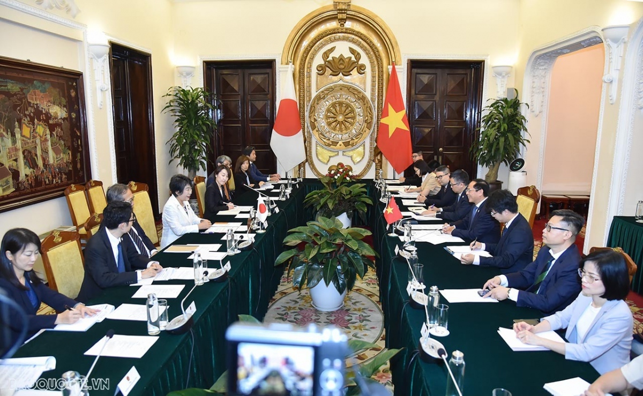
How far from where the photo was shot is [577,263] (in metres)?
2.15

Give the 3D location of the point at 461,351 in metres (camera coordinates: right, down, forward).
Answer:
(0.56, 0.62, 1.74)

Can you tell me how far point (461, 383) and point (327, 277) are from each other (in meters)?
1.92

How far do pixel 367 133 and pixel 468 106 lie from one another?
1841 millimetres

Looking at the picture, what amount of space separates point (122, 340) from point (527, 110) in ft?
22.7

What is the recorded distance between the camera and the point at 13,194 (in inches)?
163

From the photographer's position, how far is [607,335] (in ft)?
5.49

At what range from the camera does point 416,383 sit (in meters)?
1.75

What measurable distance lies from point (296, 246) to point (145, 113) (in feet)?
11.5

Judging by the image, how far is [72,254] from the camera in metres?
2.62

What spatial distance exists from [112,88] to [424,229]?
4.43m

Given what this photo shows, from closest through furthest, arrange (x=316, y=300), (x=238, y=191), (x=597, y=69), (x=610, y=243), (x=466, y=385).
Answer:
(x=466, y=385)
(x=316, y=300)
(x=610, y=243)
(x=238, y=191)
(x=597, y=69)

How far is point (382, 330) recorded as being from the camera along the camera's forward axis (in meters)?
3.50

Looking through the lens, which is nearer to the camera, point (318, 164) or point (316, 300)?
point (316, 300)

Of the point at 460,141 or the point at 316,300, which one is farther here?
the point at 460,141

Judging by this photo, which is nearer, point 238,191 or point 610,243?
point 610,243

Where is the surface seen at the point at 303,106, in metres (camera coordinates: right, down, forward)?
(-0.34, -1.65, 7.89)

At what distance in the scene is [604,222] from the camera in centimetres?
478

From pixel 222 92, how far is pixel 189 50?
91 centimetres

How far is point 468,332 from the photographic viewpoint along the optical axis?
6.25ft

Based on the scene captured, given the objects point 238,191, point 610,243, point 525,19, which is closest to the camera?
point 610,243

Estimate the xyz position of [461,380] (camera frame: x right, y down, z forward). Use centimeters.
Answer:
(46, 60, 142)

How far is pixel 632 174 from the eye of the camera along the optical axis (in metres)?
4.52
